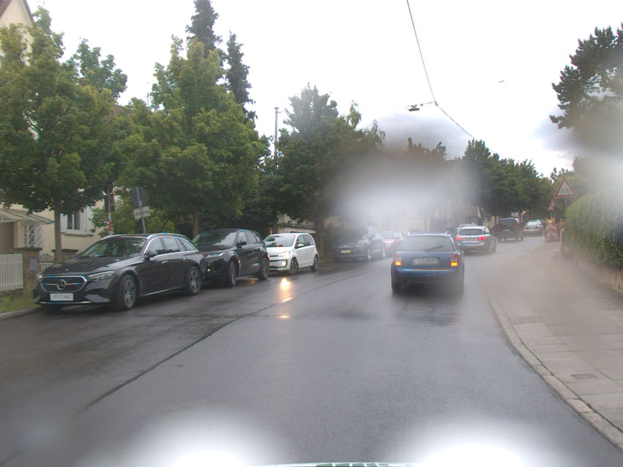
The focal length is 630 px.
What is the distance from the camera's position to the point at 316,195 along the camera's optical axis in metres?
31.0

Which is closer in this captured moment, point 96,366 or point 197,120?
point 96,366

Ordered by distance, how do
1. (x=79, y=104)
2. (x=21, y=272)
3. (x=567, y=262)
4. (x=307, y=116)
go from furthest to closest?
(x=307, y=116)
(x=567, y=262)
(x=21, y=272)
(x=79, y=104)

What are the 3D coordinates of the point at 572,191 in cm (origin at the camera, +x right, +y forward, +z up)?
(994, 2360, 153)

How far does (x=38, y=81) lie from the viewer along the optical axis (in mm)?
14095

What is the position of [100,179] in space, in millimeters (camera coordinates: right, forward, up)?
(-5164, 15585, 1253)

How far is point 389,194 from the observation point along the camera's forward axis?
53.9m

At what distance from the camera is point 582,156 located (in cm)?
2723

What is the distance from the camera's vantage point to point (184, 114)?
70.1 feet

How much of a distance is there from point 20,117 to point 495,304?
42.2ft

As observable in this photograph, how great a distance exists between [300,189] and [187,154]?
1425 centimetres

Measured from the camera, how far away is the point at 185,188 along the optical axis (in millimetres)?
21412

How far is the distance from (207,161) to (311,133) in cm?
1303

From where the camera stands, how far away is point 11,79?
48.8ft

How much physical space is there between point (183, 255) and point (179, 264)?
581mm

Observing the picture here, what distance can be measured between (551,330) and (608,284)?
5470mm

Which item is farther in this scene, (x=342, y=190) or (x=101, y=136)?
(x=342, y=190)

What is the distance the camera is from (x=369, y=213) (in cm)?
5108

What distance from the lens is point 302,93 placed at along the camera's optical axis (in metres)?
33.2

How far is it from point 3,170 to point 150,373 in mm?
9376

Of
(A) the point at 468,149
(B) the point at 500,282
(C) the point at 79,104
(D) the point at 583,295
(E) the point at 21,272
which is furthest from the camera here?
(A) the point at 468,149

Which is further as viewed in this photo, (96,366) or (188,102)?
(188,102)

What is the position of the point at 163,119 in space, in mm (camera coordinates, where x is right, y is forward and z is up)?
(-5131, 22047, 3778)
